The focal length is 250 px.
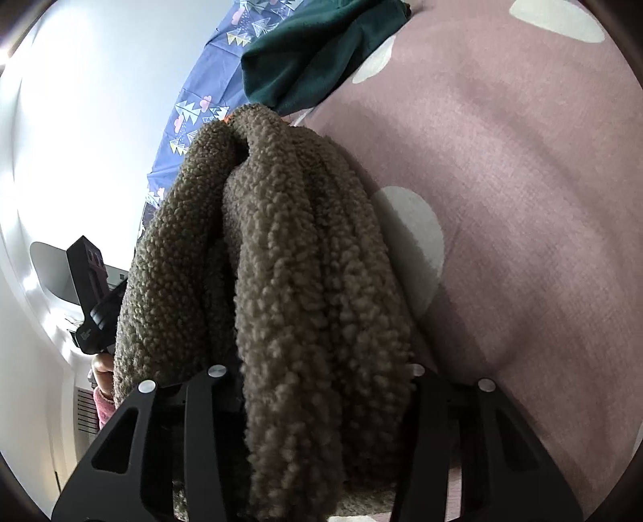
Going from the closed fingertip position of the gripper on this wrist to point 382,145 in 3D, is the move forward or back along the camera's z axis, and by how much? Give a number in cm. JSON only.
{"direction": "forward", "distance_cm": 2.4}

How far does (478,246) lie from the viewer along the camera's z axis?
92 millimetres

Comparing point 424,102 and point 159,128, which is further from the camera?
point 159,128

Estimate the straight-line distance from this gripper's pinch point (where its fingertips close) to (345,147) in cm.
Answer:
14.5

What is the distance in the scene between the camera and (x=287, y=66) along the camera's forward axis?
0.231 m

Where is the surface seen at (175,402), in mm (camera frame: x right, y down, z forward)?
(-50, 50, 66)

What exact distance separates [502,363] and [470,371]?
0.049ft

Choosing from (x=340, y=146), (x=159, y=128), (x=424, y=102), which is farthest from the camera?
(x=159, y=128)

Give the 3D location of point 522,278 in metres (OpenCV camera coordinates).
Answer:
(0.082, 0.007, 0.074)

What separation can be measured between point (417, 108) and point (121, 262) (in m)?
2.397

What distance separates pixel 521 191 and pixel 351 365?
0.102 metres

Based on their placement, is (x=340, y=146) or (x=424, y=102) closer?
(x=424, y=102)

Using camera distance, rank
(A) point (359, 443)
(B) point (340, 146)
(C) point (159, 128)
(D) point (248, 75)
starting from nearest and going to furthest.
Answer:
(A) point (359, 443)
(B) point (340, 146)
(D) point (248, 75)
(C) point (159, 128)

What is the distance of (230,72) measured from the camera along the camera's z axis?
0.774m

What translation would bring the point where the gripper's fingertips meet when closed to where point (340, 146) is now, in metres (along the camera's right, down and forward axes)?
(0.018, -0.134, 0.063)

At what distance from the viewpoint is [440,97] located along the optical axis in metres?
0.118

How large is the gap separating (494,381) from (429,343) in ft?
0.121

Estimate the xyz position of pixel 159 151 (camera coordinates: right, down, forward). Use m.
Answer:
(-0.838, -0.581, 1.013)

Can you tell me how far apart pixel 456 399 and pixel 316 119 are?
0.290 meters

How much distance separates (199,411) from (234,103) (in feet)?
3.697

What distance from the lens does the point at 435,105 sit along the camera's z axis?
0.397 ft

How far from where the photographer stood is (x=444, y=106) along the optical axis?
116 millimetres

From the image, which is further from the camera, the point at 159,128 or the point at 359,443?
the point at 159,128

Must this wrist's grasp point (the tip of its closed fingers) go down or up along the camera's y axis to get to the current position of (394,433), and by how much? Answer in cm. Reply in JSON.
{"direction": "down", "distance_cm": 1.8}

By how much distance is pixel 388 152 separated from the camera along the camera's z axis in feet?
0.487

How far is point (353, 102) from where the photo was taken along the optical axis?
0.652 feet

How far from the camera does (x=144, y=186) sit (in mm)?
1234
